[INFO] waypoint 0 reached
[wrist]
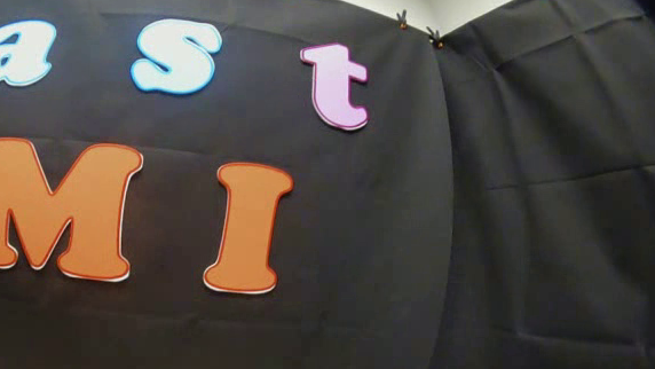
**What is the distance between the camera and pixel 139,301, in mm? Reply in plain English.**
The distance between the lens and pixel 139,301 is 613 mm.

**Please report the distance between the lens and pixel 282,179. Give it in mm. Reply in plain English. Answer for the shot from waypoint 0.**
The depth of pixel 282,179 is 798 mm.

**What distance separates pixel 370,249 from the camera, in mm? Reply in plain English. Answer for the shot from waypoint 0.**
Pixel 370,249 appears at a camera distance of 887 mm.

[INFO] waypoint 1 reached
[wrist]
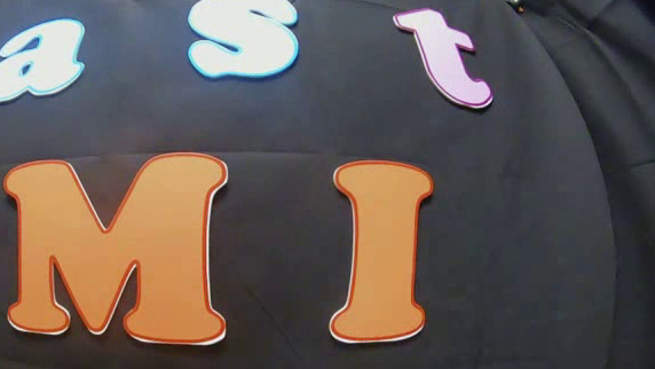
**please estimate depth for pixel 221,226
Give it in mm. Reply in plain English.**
From where the picture was taken, pixel 221,226 is about 500 mm away.

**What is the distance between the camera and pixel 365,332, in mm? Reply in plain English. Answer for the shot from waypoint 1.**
Pixel 365,332 sits 517 mm from the camera.

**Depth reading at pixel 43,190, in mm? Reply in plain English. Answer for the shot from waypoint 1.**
The depth at pixel 43,190 is 448 mm.

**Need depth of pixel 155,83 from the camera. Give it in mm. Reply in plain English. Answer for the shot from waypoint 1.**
Seen from the camera, pixel 155,83 lies at a depth of 531 mm.

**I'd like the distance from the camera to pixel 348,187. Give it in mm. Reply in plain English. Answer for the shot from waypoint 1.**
The distance between the camera and pixel 348,187 comes out to 552 mm.

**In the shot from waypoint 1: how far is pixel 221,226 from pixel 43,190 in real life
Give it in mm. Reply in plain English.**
The estimated distance from pixel 221,226 to pixel 43,190 is 299 mm.

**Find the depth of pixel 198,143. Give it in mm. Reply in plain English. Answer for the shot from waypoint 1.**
Seen from the camera, pixel 198,143 lies at a depth of 521 mm.

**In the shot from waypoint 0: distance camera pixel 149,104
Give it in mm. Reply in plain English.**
Measured from the camera, pixel 149,104 is 683 mm away.

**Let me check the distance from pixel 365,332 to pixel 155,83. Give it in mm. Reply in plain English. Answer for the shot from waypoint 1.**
The actual distance between pixel 365,332 and pixel 155,83 is close to 549 mm.

